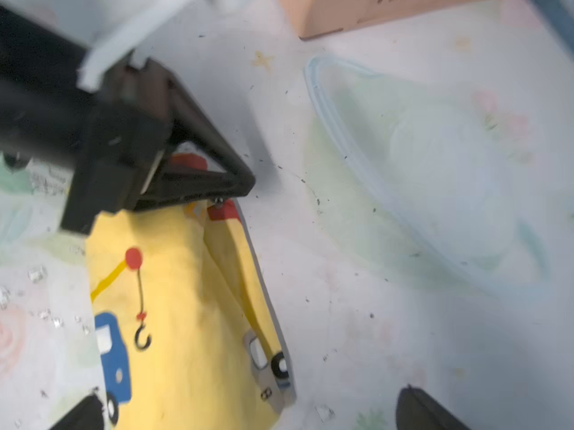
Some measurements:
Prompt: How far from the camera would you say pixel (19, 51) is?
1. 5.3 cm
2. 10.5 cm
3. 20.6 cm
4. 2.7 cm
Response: 2.

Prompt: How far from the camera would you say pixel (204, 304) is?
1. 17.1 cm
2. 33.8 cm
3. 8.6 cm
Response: 1.

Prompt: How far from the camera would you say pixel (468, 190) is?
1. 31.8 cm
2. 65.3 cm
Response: 1.

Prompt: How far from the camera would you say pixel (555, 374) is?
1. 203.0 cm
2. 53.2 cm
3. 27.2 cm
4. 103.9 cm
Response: 3.

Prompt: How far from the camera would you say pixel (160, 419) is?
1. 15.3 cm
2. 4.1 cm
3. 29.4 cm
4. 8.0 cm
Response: 1.

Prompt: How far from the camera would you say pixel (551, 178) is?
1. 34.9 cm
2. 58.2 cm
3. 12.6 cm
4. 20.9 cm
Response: 1.

